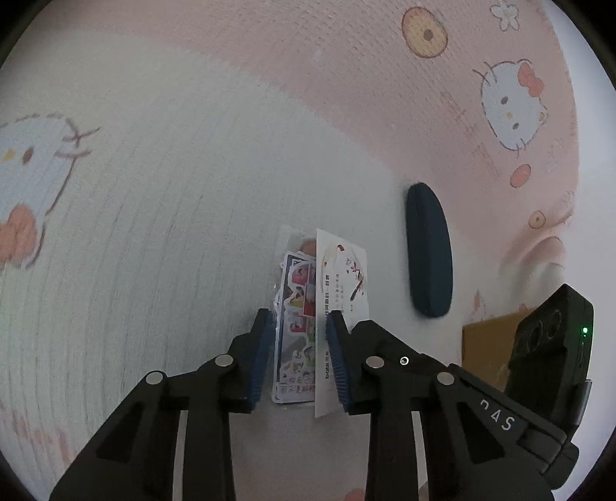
Depth to the colourful sticker sheet, please. Measure in centimeters. Format: JSON
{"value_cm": 12.8}
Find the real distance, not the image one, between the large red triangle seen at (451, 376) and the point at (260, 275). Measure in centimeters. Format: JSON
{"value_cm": null}
